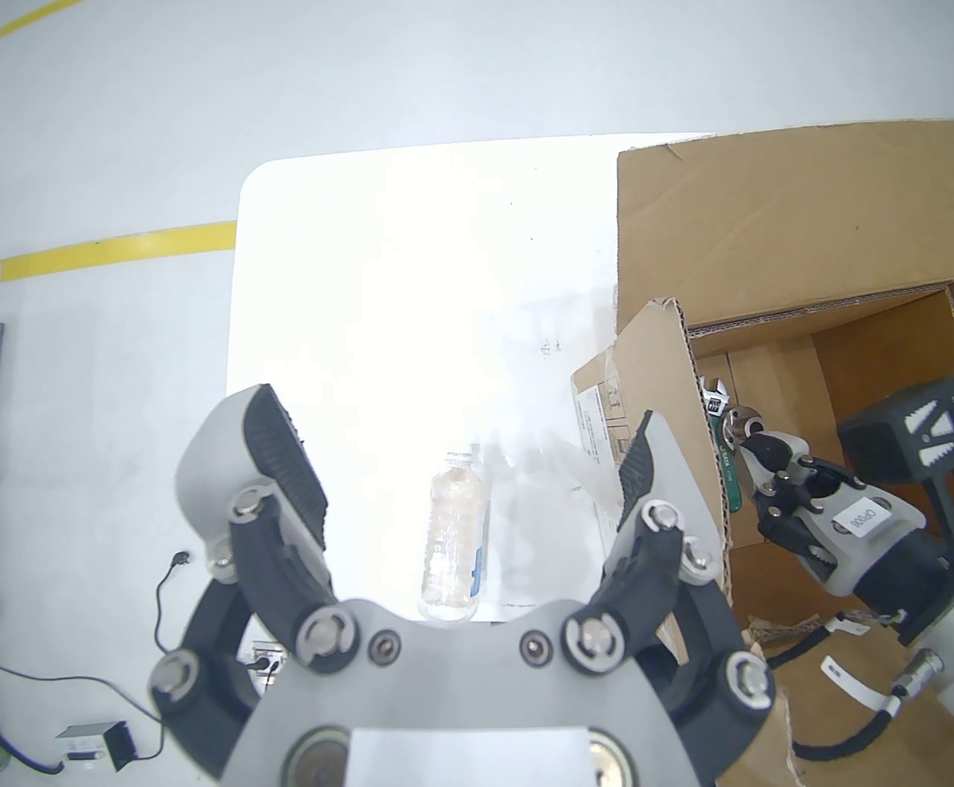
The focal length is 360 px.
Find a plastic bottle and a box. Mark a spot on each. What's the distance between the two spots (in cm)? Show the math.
Plastic bottle: at (458, 492), depth ≈ 40.2 cm
Box: at (790, 263), depth ≈ 24.3 cm
Gap across the image ≈ 31.7 cm
Depth gap = 40.2 - 24.3 = 15.9 cm
Distance = sqrt(gap across the image^2 + depth gap^2) = sqrt(31.7^2 + 15.9^2) = 35.5 cm
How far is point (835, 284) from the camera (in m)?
0.248
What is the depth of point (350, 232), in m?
0.474
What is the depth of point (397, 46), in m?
1.216
